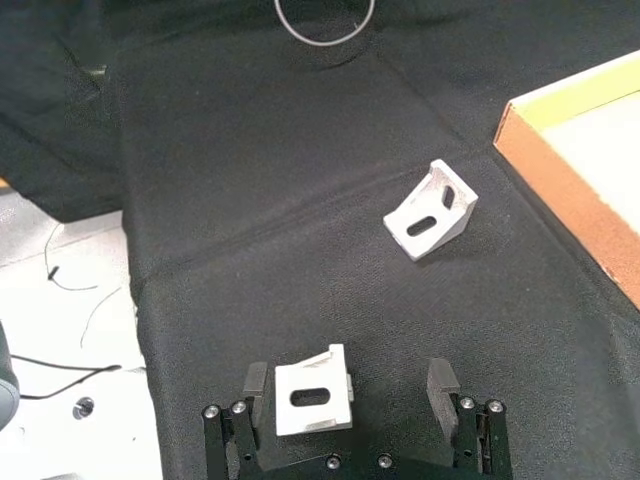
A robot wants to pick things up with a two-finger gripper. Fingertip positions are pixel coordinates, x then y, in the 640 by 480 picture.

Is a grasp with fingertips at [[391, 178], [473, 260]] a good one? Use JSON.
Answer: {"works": true}

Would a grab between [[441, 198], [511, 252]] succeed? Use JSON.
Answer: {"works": false, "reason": "finger_hits_object"}

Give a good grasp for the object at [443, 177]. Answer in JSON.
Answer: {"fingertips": [[400, 183], [472, 248]]}

